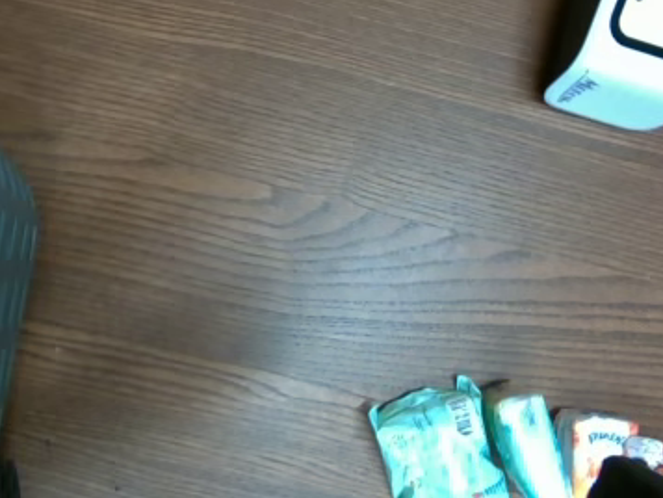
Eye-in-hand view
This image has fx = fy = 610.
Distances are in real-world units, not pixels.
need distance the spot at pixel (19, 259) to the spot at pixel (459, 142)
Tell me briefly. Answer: Best guess: 29.6 centimeters.
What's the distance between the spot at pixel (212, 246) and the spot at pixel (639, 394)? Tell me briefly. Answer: roughly 32.2 centimeters
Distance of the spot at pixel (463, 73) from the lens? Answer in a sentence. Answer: It's roughly 43.6 centimeters from the lens.
